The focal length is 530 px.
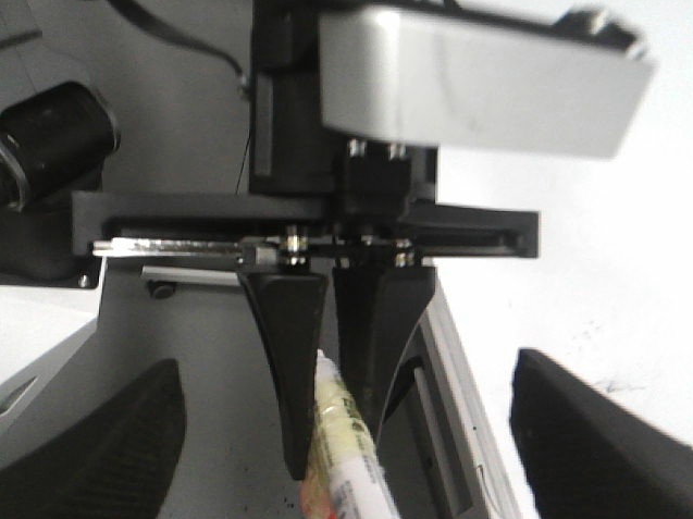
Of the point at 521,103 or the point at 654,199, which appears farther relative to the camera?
the point at 654,199

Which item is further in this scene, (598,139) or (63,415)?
(63,415)

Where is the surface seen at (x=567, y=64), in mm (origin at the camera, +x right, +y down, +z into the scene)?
(41, -36, 99)

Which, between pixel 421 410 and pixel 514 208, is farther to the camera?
pixel 421 410

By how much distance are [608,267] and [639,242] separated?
0.029 meters

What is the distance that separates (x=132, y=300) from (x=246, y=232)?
126.7cm

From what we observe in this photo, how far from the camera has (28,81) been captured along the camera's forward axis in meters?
0.362

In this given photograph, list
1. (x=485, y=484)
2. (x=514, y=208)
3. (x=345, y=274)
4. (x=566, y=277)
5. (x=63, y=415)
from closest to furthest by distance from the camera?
(x=345, y=274), (x=485, y=484), (x=566, y=277), (x=514, y=208), (x=63, y=415)

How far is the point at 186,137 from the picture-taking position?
1.020 metres

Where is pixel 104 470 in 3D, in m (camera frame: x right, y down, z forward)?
(-0.033, 0.029, 0.074)

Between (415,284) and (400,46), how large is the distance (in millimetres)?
90

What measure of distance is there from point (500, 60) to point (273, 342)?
0.102m

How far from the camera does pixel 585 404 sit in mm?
89

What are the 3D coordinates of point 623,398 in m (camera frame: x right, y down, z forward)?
(0.177, 0.088, 0.342)

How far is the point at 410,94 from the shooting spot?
0.321ft

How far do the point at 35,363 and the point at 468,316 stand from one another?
349 mm

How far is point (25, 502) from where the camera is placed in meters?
0.066

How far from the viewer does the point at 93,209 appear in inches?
6.03

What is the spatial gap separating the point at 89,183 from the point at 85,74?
0.082 m

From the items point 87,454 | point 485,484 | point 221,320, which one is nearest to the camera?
point 87,454

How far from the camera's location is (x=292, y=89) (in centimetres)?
15.8

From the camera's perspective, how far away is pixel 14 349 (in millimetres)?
433

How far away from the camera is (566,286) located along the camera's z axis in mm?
396
